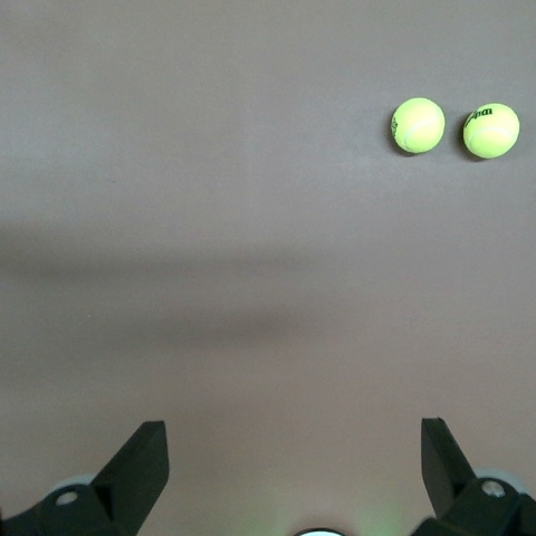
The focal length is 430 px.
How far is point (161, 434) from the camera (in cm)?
14.4
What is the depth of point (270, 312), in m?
0.64
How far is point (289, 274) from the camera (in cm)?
63.0
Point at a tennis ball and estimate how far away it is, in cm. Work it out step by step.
Location: (418, 117)
Edge pixels: (398, 144), (437, 106)
Span in pixels = √((437 − 398)² + (144 − 106)²) = 54 px
Actual span ≈ 6.5 cm
Distance = focal length × actual span ÷ span in pixels = 430 × 6.5 ÷ 54 = 51.8 cm
